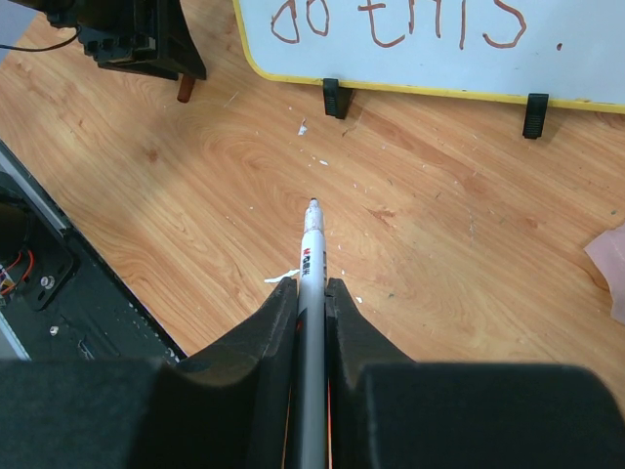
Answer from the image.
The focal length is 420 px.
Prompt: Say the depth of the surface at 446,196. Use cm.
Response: 32 cm

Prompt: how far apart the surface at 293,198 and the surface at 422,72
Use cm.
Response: 15 cm

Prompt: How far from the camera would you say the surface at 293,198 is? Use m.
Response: 0.38 m

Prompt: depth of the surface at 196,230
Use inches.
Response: 16 in

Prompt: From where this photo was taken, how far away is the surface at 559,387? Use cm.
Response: 3 cm

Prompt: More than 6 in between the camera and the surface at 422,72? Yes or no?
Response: yes

